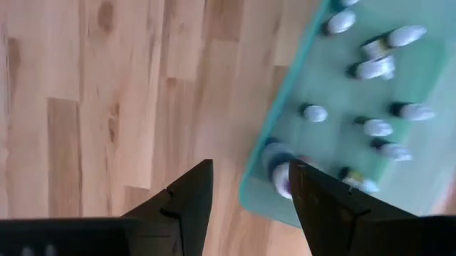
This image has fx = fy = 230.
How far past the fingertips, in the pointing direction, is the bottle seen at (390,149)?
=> It's 5.7 in.
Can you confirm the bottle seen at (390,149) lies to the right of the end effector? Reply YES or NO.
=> YES
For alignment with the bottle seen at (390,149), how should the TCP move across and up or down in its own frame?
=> It's 6.7 in right and 2.4 in down.
